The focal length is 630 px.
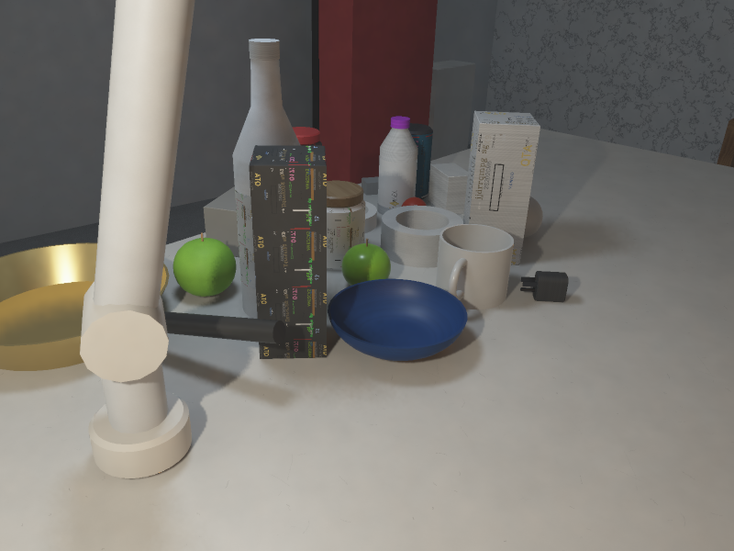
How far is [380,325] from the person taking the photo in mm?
721

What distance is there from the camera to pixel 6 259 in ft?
2.493

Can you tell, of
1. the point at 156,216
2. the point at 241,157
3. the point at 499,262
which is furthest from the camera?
the point at 499,262

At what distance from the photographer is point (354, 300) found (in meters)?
0.731

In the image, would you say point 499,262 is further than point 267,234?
Yes

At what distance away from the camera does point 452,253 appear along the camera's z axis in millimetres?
750

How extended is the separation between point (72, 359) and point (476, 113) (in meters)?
0.577

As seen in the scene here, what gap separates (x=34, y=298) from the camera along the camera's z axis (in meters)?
0.752

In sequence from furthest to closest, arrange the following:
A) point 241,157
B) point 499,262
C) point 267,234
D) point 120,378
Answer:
point 499,262, point 241,157, point 267,234, point 120,378

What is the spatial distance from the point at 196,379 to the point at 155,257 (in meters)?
0.209

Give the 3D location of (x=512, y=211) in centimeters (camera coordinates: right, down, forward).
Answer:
(19.5, -8.5, 85.0)

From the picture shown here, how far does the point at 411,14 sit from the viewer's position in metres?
2.355

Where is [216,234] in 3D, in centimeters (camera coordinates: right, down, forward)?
(-20.7, -5.6, 87.4)

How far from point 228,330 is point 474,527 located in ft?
0.920

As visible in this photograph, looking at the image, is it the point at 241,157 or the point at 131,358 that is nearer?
the point at 131,358

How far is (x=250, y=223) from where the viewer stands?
680mm

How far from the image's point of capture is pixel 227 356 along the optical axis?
66.3 centimetres

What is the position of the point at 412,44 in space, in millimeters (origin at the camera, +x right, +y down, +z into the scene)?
(173, -879, 2413)

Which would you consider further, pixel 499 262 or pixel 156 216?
pixel 499 262

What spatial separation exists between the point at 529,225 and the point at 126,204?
0.650 m

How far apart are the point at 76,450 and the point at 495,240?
528mm

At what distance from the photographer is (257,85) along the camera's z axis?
2.083ft

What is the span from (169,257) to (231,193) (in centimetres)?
12.8
